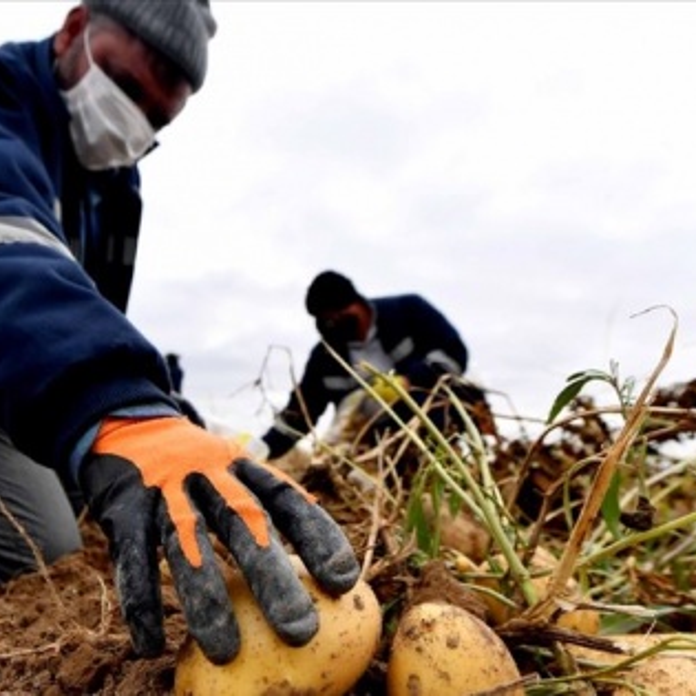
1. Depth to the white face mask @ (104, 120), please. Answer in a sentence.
The white face mask @ (104, 120) is at a depth of 157.8 cm.
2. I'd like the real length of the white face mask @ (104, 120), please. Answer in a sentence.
The physical length of the white face mask @ (104, 120) comes to roughly 19.5 cm.
